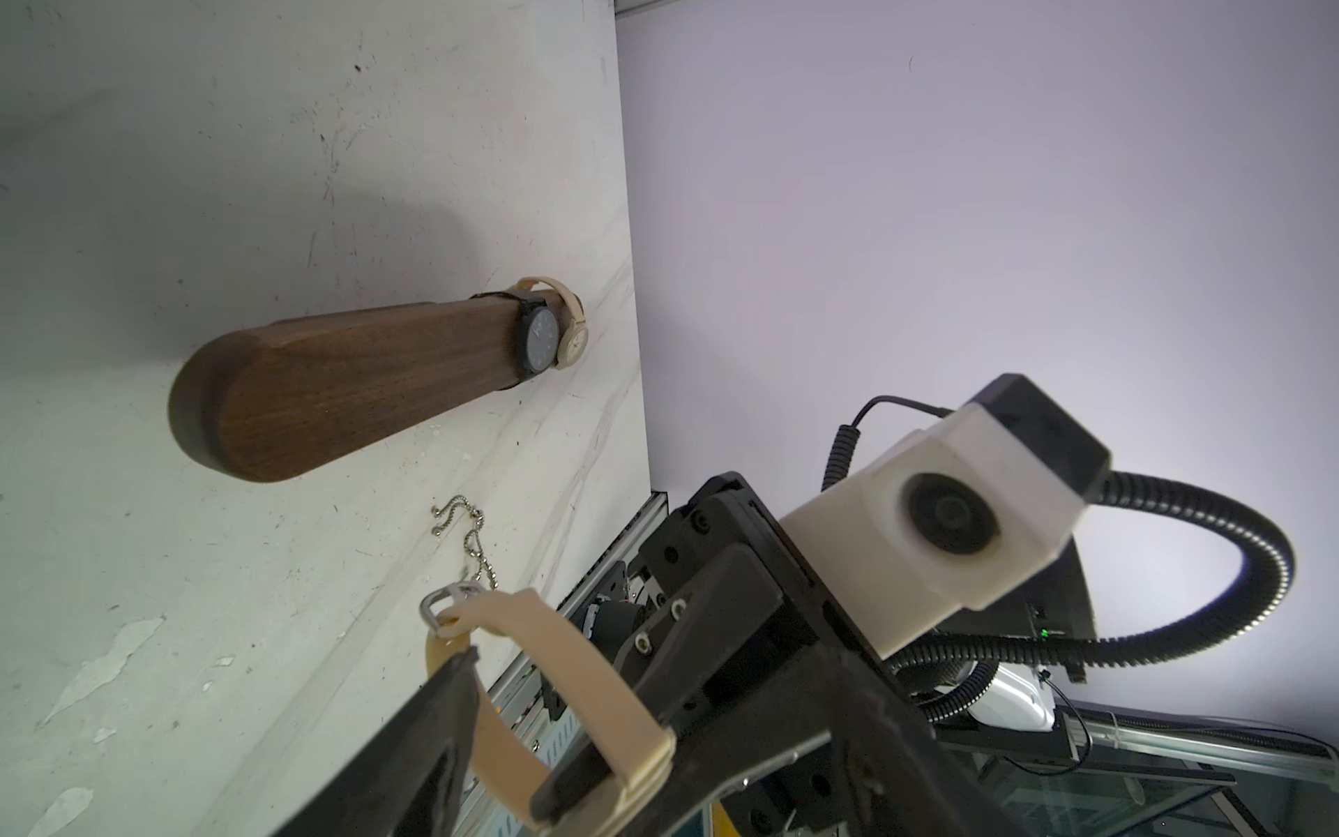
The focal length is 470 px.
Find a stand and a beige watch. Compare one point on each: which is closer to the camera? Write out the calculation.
Stand: at (349, 392), depth ~ 18.5 cm
Beige watch: at (550, 651), depth ~ 10.6 cm
Comparison: 10.6 < 18.5
Closer: beige watch
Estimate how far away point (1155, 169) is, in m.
0.554
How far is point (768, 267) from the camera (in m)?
0.716
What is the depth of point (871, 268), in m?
0.671
